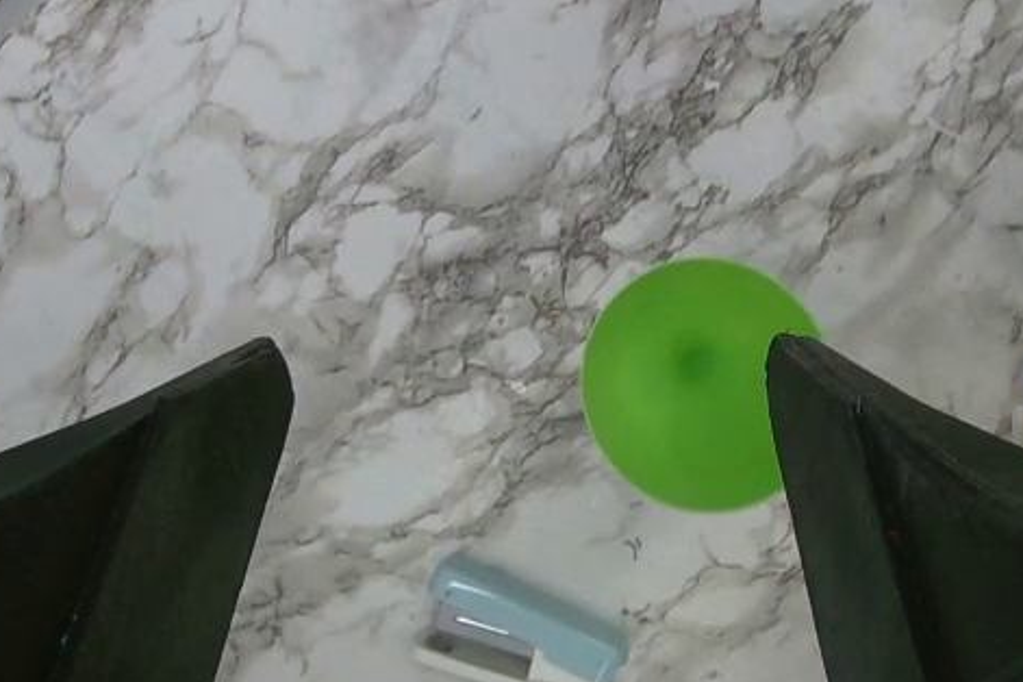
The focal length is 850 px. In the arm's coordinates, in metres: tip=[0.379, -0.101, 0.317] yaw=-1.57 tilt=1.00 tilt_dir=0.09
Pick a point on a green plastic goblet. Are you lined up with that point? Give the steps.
Green plastic goblet: pixel (691, 381)
Where the gripper would land if it went straight down: (599, 354)
Error right in the image ≈ 0.030 m
Error up in the image ≈ -0.009 m
Image right, in the arm's axes = (cos(yaw), sin(yaw)) = (cos(-1.57), sin(-1.57)) = (0.001, -1.000)
Image up, in the arm's axes = (-sin(yaw), cos(yaw)) = (1.000, 0.001)
Move = error right * image right + error up * image up = 0.030 * (0.001, -1.000) + (-0.009) * (1.000, 0.001) = (-0.009, -0.030) m
Target = tip + move = (0.379, -0.101) + (-0.009, -0.030) = (0.370, -0.131) m
Distance to move = sqrt((-0.009)^2 + (-0.030)^2) = 0.031 m
Lined up (within 0.02 m)? 0.031 >= 0.02, so no
